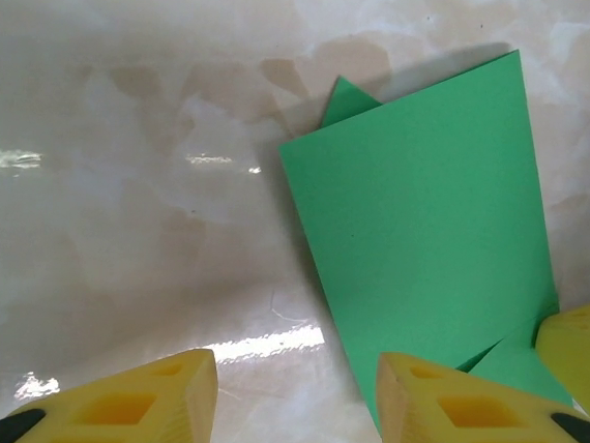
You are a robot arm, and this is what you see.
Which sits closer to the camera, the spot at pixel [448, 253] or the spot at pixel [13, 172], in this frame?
the spot at pixel [13, 172]
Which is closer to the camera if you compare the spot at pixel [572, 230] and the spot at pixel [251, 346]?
the spot at pixel [251, 346]
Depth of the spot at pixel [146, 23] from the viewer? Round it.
9 cm
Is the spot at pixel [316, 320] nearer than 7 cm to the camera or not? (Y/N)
N
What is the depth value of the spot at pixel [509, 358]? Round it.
16 cm
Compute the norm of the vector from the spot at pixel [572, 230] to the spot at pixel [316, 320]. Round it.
12 cm
